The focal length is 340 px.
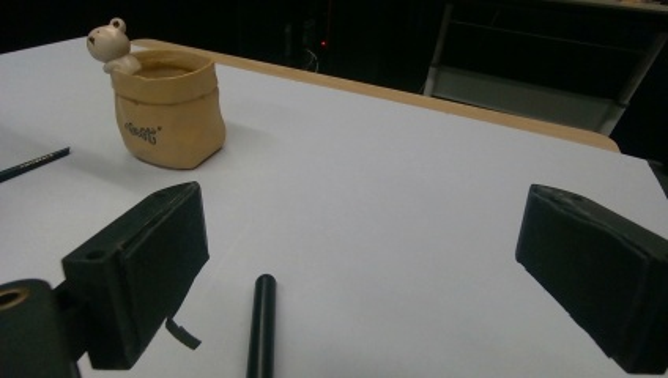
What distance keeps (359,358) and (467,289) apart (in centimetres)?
7.8

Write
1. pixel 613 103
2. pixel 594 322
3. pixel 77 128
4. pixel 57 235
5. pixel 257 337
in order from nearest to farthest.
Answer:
pixel 594 322 < pixel 257 337 < pixel 57 235 < pixel 77 128 < pixel 613 103

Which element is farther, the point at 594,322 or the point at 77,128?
the point at 77,128

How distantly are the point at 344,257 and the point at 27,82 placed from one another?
0.451 m

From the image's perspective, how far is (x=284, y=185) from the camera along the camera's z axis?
27.2cm

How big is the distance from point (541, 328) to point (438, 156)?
0.173 m

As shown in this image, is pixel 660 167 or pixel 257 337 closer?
pixel 257 337

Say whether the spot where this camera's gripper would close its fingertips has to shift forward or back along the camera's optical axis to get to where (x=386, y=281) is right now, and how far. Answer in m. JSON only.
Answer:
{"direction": "forward", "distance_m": 0.088}

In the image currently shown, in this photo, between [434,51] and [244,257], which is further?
[434,51]

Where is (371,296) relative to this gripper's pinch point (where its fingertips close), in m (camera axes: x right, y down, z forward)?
(0.012, 0.054, 0.079)

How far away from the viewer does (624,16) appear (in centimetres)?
82.9

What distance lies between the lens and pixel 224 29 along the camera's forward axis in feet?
4.573

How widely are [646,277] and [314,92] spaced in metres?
0.404

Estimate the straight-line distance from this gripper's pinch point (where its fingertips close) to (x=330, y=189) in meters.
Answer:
0.157

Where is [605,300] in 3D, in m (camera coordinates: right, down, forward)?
(0.055, 0.023, 0.069)

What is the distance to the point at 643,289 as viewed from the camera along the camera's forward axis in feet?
0.200

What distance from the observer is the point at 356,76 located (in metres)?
1.792

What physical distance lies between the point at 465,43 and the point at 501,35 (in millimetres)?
142

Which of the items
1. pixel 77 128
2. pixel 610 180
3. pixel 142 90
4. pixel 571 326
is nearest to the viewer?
pixel 571 326

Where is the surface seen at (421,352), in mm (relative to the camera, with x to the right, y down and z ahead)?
(43, 80, 166)

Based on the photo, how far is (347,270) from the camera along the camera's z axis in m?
0.206

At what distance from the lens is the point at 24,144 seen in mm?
300

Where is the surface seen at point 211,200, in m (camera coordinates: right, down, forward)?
(-0.090, 0.009, 0.252)

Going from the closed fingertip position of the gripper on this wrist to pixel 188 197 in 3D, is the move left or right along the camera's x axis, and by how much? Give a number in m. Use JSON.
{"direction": "left", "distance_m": 0.042}

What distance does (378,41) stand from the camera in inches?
63.77

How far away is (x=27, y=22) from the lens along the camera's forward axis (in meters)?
0.866

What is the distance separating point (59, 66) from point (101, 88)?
0.370ft
